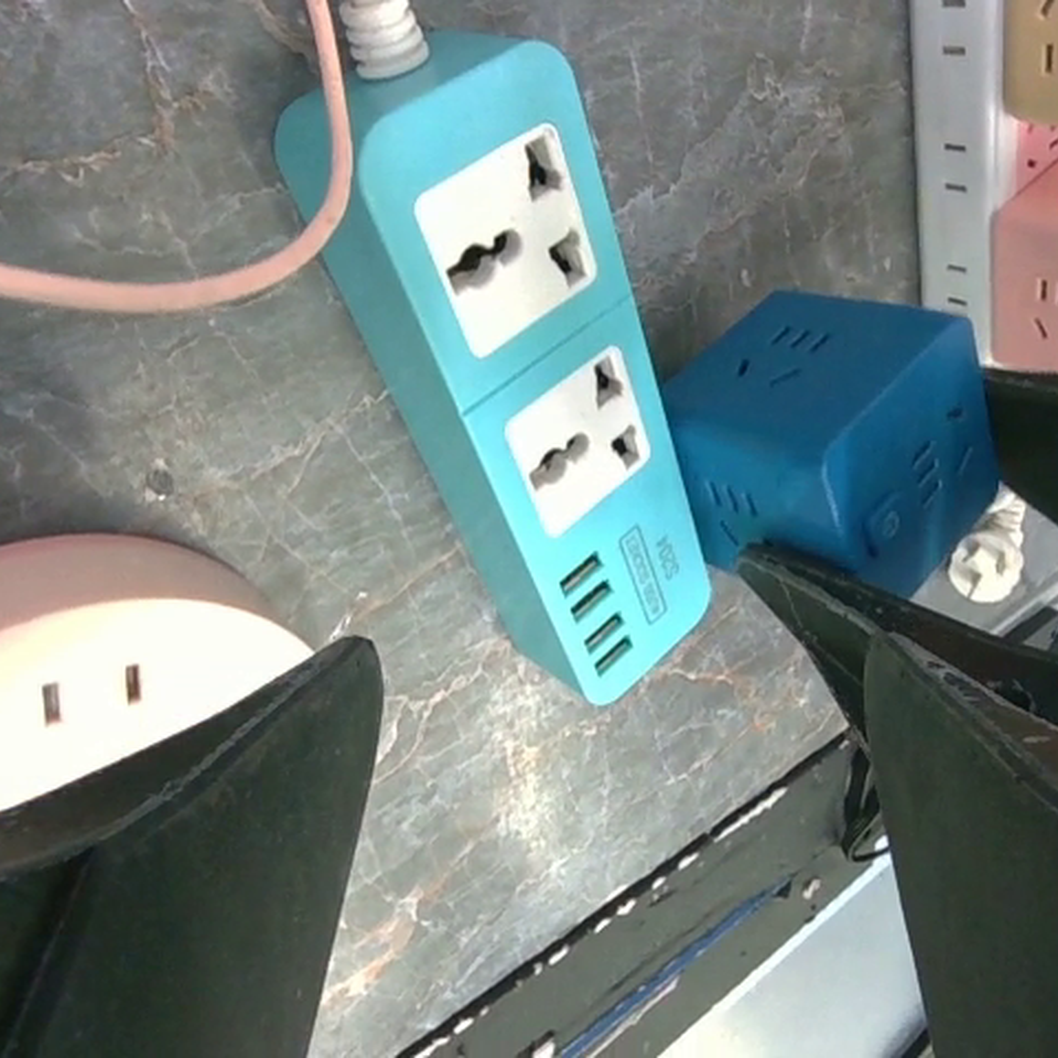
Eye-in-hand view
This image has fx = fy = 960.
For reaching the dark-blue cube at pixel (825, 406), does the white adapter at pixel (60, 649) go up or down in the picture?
up
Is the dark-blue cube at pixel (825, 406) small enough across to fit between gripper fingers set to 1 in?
no
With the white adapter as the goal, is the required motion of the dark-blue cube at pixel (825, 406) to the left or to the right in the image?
left
